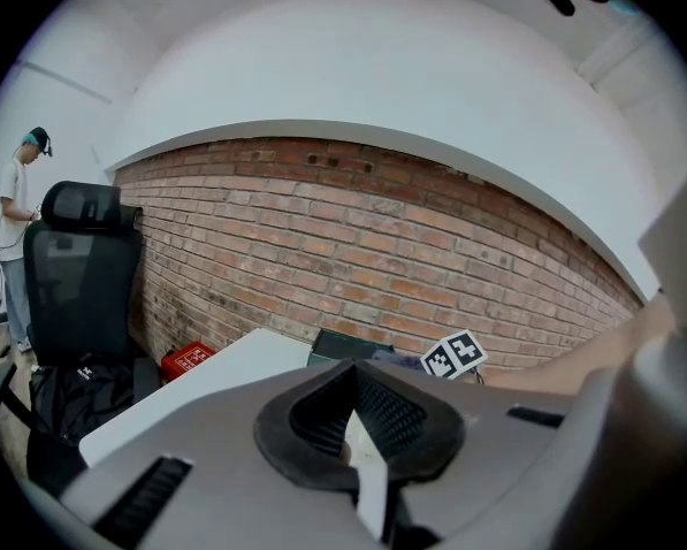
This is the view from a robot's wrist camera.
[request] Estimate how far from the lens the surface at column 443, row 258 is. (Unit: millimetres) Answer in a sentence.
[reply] The camera is separated from the surface at column 443, row 258 by 502 mm.
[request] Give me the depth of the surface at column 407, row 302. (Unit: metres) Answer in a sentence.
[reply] In camera coordinates, the surface at column 407, row 302 has a depth of 0.530 m.
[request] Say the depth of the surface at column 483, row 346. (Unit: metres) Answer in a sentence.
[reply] Looking through the camera, the surface at column 483, row 346 is about 0.498 m away.
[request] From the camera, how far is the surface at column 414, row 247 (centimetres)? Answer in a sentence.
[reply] Seen from the camera, the surface at column 414, row 247 lies at a depth of 51.4 cm.
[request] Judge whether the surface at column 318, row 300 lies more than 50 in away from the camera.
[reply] No.
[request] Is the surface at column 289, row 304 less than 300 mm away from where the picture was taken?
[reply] No.
